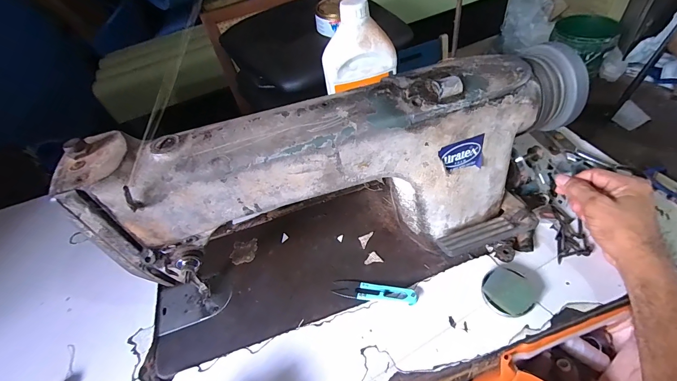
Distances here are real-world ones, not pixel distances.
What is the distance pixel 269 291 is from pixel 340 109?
262 millimetres

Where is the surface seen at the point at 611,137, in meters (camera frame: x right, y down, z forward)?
(1.324, -0.257, 1.557)

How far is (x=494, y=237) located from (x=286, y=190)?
24.6 cm

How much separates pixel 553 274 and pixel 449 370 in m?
0.17

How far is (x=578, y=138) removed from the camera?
52.3 centimetres

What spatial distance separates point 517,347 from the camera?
0.34 metres

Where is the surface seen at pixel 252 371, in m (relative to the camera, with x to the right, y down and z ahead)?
(-0.094, 0.199, 0.353)

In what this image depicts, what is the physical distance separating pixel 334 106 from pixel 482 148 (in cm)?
16.0

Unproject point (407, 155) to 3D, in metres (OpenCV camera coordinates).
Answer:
(0.065, -0.033, 0.305)

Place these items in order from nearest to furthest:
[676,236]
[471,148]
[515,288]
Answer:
[471,148] < [515,288] < [676,236]

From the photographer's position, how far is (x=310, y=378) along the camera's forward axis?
34.1 cm

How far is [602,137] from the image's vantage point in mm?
1567

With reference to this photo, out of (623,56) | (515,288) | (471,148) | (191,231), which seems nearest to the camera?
(191,231)

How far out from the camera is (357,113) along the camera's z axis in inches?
11.03

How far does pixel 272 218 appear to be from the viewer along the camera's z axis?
50.6 cm

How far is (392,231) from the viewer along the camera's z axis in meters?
0.46

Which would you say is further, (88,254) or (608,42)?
(608,42)

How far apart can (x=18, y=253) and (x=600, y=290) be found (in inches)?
32.77

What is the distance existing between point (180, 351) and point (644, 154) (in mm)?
1959

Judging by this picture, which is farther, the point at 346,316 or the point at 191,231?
the point at 346,316

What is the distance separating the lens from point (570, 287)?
366mm

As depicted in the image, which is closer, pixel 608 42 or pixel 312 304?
pixel 312 304

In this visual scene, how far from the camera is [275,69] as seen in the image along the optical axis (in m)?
0.86
